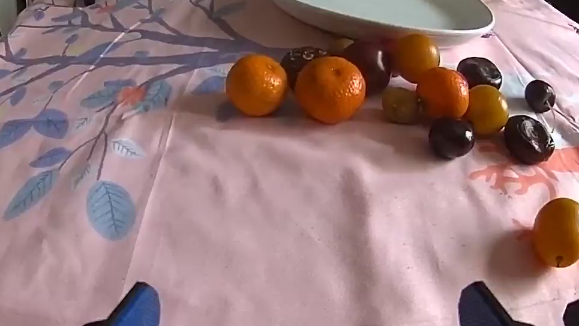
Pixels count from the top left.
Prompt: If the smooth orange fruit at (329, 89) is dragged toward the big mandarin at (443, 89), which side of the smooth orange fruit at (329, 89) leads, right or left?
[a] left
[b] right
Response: b

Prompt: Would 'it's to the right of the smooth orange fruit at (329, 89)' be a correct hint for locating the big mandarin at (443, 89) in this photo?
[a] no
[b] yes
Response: b

